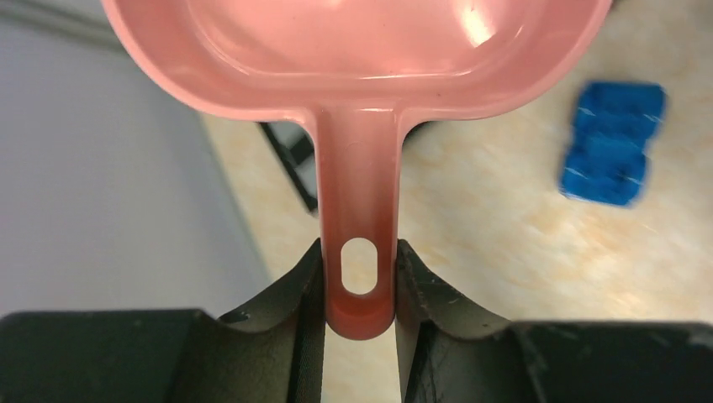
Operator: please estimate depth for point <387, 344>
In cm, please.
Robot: 40.9
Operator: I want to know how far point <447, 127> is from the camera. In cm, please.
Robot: 35.9
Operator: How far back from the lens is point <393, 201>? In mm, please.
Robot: 117
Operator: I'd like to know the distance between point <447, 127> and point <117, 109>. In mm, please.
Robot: 428
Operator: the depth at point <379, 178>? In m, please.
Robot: 0.115
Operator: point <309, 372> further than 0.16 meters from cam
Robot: No
